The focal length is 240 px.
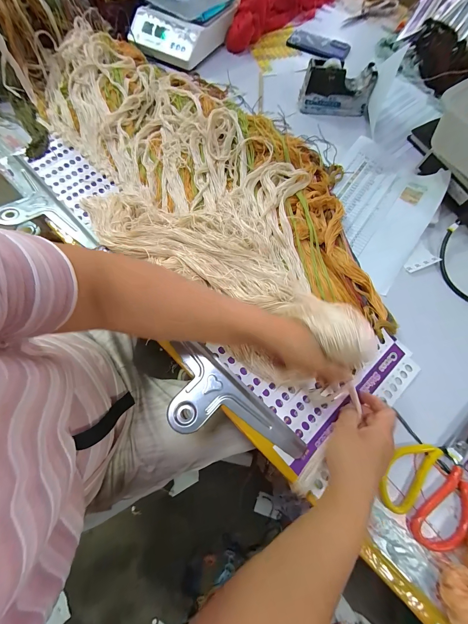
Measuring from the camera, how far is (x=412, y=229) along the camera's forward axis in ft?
1.50

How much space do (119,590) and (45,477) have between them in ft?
2.63

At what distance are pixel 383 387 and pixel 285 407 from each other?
15.0 centimetres

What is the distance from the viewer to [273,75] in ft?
2.04

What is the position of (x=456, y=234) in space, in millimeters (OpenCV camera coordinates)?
(422, -147, 462)

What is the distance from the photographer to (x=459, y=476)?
0.31 meters

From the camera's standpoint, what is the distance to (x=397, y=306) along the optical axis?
41.4cm

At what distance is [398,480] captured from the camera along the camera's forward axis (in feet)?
1.05

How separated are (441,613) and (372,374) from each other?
26.3 cm

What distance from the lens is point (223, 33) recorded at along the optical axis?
24.88 inches

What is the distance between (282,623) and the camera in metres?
0.20

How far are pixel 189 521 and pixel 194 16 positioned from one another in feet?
4.55

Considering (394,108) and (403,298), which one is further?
(394,108)

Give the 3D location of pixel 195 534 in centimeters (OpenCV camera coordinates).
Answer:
(-12.1, 70.4, 77.1)

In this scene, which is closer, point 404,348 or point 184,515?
point 404,348

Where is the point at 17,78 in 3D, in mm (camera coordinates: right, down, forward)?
(-482, -520, 541)

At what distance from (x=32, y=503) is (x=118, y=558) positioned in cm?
80.7

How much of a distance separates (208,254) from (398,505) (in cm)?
42.7

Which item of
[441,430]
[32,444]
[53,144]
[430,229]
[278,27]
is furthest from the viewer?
[278,27]

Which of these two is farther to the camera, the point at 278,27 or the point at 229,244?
the point at 278,27

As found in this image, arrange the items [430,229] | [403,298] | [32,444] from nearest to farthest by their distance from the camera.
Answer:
1. [32,444]
2. [403,298]
3. [430,229]

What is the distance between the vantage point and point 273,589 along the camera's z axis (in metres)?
0.23

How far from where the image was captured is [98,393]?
0.36 metres
